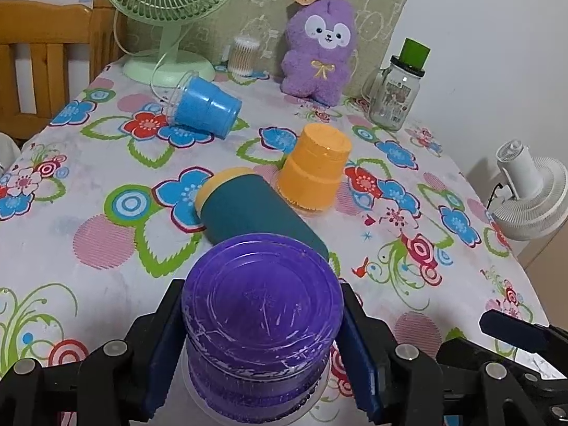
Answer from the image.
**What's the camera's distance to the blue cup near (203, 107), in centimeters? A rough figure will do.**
Approximately 38 centimeters.

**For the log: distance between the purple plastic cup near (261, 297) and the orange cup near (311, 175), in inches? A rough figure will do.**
I get 9 inches.

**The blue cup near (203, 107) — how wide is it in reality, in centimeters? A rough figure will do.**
8 centimeters or so.

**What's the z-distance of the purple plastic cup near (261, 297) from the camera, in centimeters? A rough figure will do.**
Depth: 10 centimeters.

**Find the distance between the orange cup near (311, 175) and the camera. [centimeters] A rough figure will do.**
Roughly 31 centimeters from the viewpoint.

